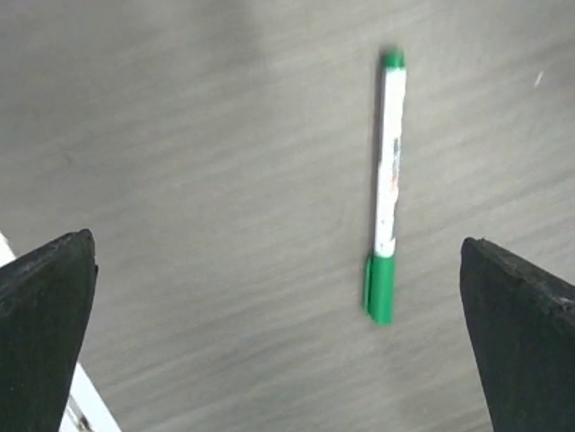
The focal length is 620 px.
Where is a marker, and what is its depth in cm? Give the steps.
Pixel: (384, 185)
Endpoints: (377, 323), (392, 49)
Span in pixels = sqrt((392 - 377)^2 + (323 - 49)^2) = 274 px
True span ≈ 14.2 cm
Depth = focal length * true span / span in pixels = 620 * 14.2 / 274 = 32.1 cm
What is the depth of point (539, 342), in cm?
10.3
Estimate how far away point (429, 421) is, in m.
0.367
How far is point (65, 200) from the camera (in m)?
0.295
